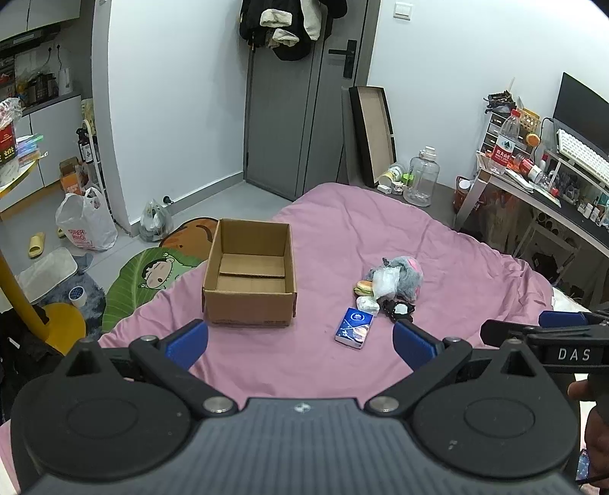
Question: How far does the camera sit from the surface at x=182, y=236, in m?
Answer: 1.397 m.

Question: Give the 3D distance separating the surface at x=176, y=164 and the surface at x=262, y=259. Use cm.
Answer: 112.0 cm.

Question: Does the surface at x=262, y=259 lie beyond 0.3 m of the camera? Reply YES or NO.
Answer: YES.

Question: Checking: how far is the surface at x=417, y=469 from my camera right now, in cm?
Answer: 3.8 cm.

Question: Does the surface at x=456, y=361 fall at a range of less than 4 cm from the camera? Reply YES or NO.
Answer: NO.

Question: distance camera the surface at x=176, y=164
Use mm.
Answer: 1419 mm.

